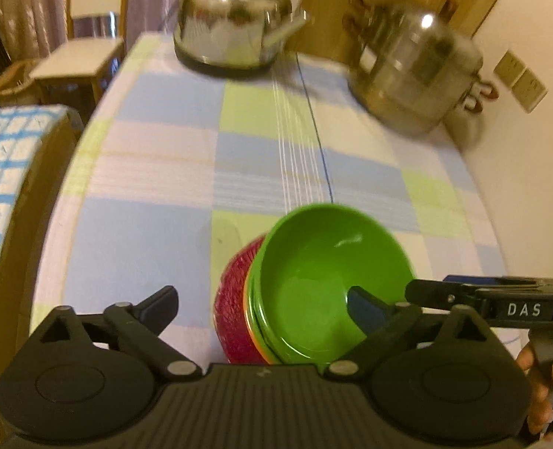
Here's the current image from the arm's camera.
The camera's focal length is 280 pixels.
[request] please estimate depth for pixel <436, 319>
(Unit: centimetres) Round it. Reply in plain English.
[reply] Depth: 8 cm.
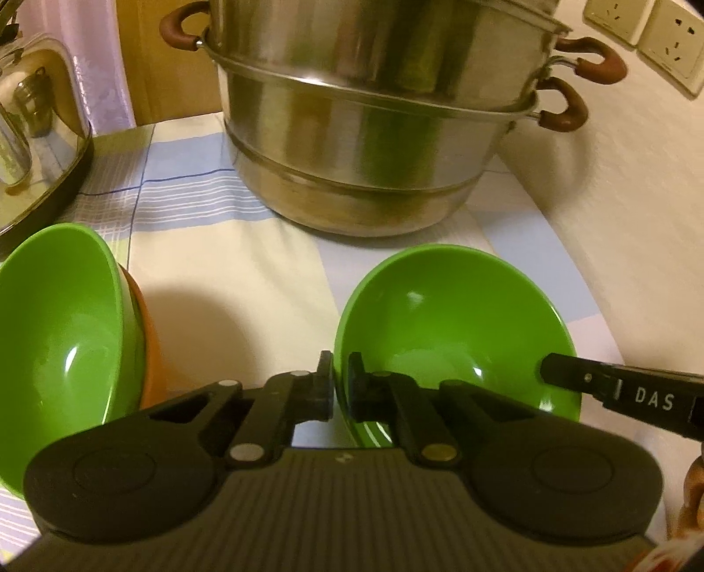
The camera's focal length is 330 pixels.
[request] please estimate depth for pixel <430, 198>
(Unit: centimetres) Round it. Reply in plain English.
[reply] Depth: 23 cm.
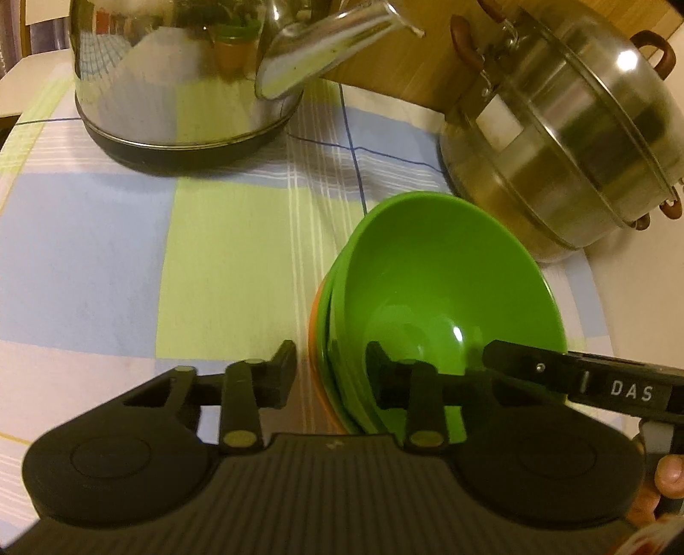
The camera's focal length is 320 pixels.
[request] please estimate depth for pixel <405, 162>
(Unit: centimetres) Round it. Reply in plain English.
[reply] Depth: 35 cm.
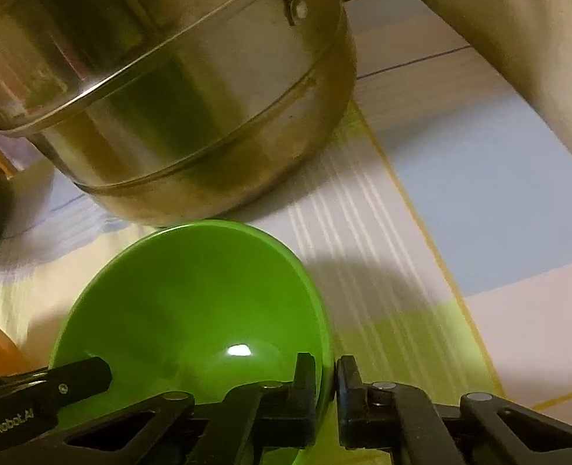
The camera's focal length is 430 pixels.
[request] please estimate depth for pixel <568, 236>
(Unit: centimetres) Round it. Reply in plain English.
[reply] Depth: 21 cm.
